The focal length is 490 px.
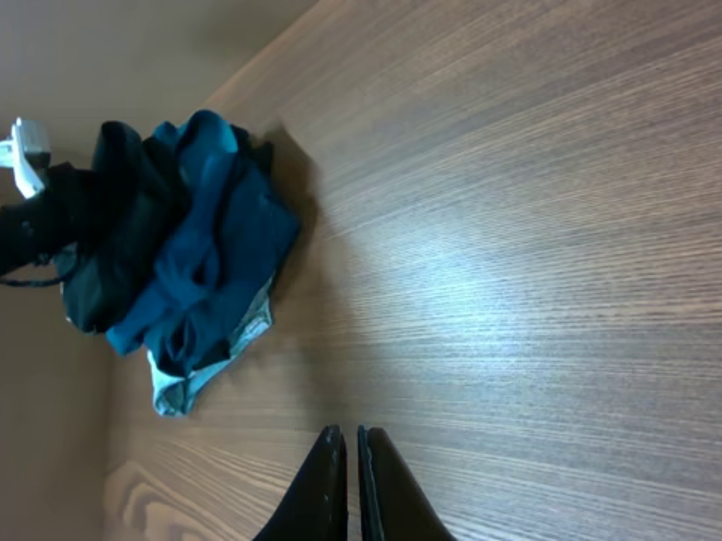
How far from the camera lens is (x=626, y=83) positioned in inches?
11.33

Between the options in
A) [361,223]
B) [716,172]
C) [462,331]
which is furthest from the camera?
[361,223]

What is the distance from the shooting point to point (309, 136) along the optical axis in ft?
1.712

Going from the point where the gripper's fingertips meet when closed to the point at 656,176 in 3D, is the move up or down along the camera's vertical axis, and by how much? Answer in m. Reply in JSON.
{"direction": "up", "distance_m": 0.087}

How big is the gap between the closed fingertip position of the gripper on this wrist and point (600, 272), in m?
0.240

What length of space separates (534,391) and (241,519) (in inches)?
15.09

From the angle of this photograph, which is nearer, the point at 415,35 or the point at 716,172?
the point at 716,172

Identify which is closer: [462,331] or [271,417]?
[462,331]

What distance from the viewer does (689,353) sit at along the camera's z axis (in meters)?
0.249

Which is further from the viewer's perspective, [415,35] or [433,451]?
[415,35]

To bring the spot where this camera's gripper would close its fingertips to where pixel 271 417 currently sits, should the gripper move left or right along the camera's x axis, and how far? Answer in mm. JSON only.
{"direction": "left", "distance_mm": 94}

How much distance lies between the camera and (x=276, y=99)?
0.581 metres

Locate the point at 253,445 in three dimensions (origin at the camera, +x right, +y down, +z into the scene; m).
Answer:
(-0.117, 0.191, 0.531)

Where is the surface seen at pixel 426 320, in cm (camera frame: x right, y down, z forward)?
(5.1, 3.9, 37.8)

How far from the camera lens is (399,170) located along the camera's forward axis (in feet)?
1.368

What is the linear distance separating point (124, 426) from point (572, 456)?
0.768m

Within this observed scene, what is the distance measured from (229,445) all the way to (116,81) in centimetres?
52.8

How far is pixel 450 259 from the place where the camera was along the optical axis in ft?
1.205

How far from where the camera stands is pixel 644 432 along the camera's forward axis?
26.0cm

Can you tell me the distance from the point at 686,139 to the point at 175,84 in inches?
25.93

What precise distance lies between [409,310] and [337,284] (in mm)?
93

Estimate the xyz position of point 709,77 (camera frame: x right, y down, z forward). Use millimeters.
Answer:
(186, -103, 256)

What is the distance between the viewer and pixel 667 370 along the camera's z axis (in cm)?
25.6

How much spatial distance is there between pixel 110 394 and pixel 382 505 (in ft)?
3.188

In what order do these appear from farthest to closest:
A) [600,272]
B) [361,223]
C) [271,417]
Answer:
[271,417], [361,223], [600,272]

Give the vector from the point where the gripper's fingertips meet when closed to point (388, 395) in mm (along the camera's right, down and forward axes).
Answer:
(23, 67, 302)

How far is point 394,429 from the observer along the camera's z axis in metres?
0.388
